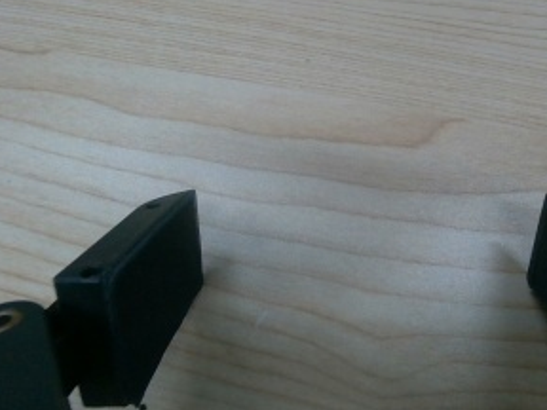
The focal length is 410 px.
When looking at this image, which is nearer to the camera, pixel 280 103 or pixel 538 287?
pixel 538 287

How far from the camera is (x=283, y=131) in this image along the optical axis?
0.120 metres

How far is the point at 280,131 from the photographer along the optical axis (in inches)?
4.73

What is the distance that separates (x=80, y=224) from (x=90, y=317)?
5.7cm

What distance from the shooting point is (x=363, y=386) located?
88 mm

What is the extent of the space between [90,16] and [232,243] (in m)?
0.104

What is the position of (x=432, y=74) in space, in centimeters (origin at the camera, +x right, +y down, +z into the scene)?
(5.0, -4.1, 12.4)

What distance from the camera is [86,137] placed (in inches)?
5.00

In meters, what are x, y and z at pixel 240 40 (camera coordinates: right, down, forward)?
(-0.011, -0.055, 0.139)

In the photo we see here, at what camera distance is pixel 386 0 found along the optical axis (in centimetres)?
14.1

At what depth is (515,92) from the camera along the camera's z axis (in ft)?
0.385

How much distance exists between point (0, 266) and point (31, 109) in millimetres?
51

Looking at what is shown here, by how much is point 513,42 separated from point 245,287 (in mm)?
116

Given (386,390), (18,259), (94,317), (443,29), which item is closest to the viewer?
(94,317)

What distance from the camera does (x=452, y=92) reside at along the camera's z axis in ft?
0.394

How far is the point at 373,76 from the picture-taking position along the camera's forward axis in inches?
4.96

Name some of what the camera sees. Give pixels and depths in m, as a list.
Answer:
- wooden table [331, 92]: 0.125 m

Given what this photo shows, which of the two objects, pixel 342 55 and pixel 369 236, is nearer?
pixel 369 236
